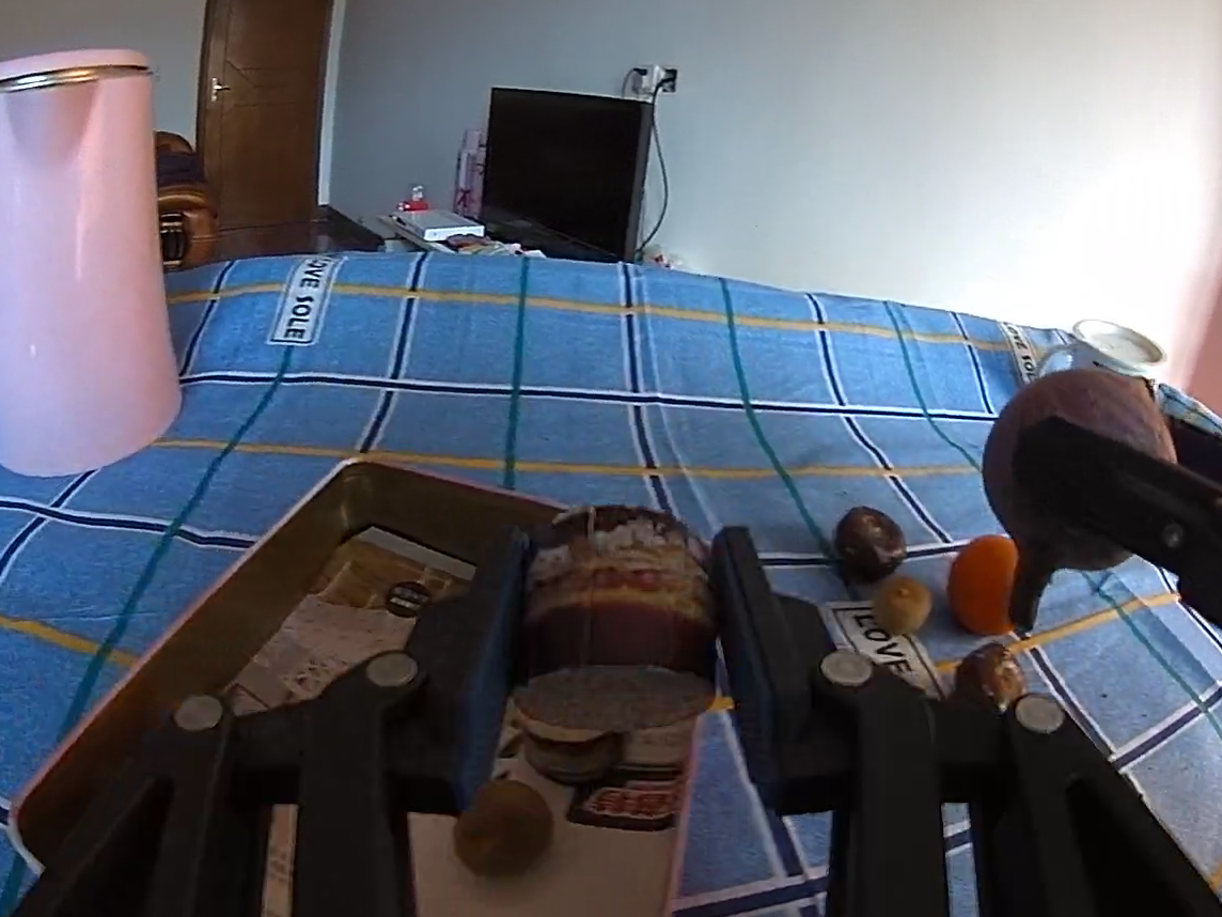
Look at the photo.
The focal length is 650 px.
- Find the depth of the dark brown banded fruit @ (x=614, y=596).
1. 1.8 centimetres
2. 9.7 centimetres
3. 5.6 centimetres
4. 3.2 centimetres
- 2
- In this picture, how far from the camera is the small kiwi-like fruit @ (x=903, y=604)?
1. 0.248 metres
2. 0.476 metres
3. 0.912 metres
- 1
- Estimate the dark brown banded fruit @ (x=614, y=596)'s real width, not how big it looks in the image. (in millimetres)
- 31 millimetres
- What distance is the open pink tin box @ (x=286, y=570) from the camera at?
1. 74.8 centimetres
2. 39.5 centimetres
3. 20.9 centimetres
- 3
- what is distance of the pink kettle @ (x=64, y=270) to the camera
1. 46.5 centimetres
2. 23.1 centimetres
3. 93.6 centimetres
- 2
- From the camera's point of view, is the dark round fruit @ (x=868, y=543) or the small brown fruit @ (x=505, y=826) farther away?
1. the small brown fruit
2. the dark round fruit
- 2
